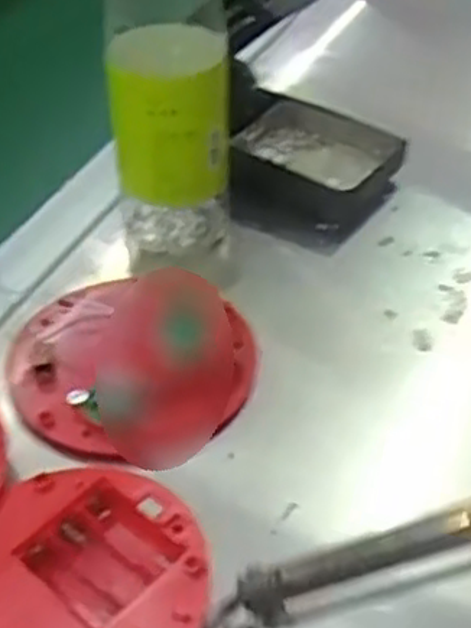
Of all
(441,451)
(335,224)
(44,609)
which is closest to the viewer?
(44,609)

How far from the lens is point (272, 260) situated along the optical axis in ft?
1.790

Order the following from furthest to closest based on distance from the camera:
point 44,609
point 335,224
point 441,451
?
point 335,224
point 441,451
point 44,609

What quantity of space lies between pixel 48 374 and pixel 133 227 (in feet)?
0.455

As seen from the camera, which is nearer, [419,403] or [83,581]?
[83,581]

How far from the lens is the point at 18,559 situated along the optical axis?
1.219ft

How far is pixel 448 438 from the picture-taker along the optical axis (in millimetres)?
457

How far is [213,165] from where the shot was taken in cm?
52.9

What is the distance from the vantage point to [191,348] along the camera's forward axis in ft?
1.516

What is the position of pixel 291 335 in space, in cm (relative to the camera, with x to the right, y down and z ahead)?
(2.9, 1.1, 49.4)

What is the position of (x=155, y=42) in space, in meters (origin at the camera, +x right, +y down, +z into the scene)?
(-0.043, -0.146, 0.514)

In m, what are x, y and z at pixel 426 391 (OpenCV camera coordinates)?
(0.096, 0.039, 0.472)

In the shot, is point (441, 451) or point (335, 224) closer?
point (441, 451)

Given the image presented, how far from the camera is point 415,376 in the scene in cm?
47.9

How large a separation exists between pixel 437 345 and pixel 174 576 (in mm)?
209

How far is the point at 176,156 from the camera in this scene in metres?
0.502

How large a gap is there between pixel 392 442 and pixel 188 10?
250 millimetres

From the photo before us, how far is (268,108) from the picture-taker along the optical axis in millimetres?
661

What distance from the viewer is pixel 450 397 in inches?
18.51

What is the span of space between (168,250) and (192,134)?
0.077m

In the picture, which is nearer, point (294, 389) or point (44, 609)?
point (44, 609)

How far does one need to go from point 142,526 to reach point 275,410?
0.112m

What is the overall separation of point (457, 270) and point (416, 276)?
2.4cm
